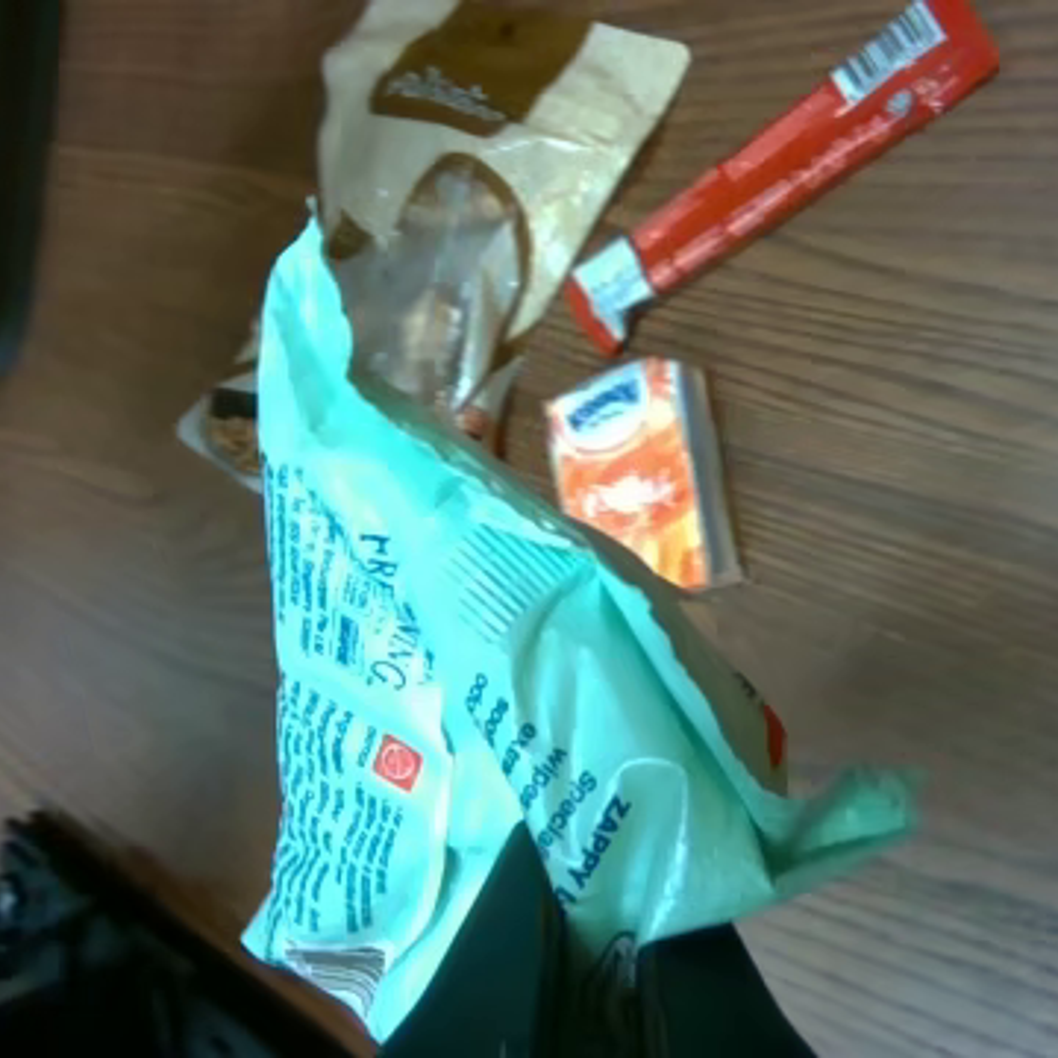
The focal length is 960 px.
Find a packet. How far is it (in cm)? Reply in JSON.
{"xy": [921, 69], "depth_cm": 28.5}
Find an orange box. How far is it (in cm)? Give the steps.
Location: (633, 427)
Edges: (560, 493), (719, 465)
Apparent size = sqrt((719 - 560)**2 + (493 - 465)**2) = 161 px
True size ~ 5.5 cm
Distance from the camera = focal length * true size / apparent size = 960 * 5.5 / 161 = 32.8 cm
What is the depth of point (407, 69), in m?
0.366
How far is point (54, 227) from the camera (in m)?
0.532
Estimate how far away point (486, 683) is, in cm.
8.9
